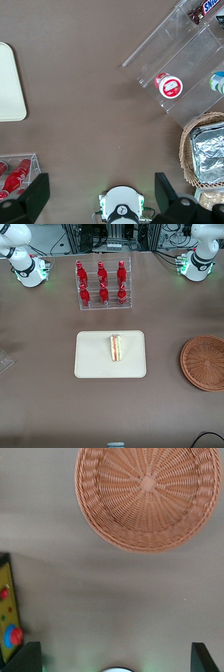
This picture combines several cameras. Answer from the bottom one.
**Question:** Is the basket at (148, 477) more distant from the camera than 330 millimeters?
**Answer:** yes

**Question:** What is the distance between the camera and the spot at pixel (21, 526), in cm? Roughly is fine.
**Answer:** about 62 centimeters

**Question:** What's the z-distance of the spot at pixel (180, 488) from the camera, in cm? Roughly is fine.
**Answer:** about 54 centimeters

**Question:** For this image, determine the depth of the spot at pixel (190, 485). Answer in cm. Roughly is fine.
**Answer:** about 54 centimeters

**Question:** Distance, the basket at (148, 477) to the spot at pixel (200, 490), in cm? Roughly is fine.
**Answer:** about 12 centimeters

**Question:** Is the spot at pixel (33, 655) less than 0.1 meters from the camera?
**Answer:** no

